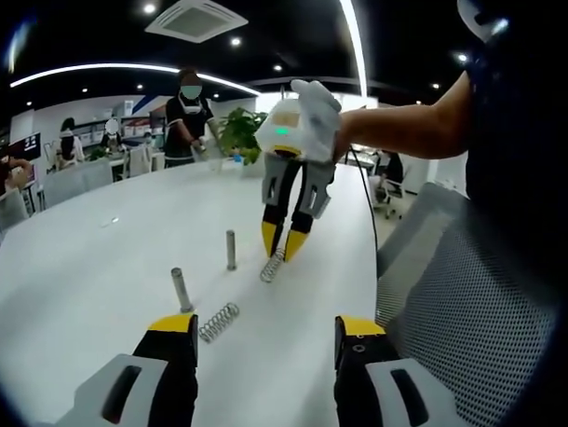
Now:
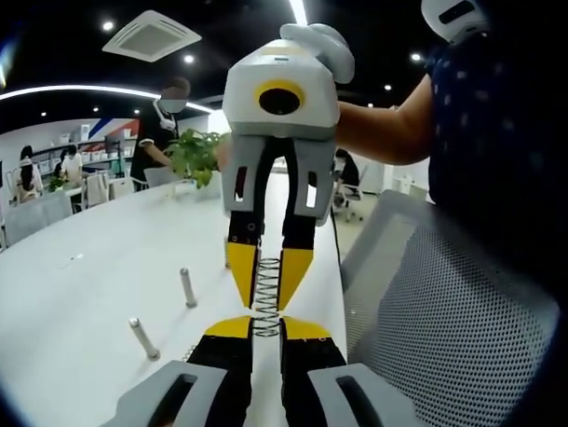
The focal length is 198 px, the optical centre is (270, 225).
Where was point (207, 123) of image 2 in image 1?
[254, 105]
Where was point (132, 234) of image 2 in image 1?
[176, 201]
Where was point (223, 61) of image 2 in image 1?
[271, 46]
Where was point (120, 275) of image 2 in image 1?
[162, 236]
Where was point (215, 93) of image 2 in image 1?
[263, 77]
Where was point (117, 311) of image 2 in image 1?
[155, 267]
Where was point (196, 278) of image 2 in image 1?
[239, 244]
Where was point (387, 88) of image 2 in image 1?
[436, 86]
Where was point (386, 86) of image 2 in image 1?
[435, 85]
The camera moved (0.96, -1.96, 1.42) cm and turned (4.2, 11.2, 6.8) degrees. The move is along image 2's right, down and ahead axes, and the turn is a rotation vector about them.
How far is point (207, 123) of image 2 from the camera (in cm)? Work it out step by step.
Same point in image 1: (254, 105)
Lens distortion: too large to triangulate
Depth by eye ≈ 490.1 cm
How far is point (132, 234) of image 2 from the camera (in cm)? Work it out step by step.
Same point in image 1: (176, 201)
Lens distortion: too large to triangulate
Depth by eye ≈ 46.2 cm
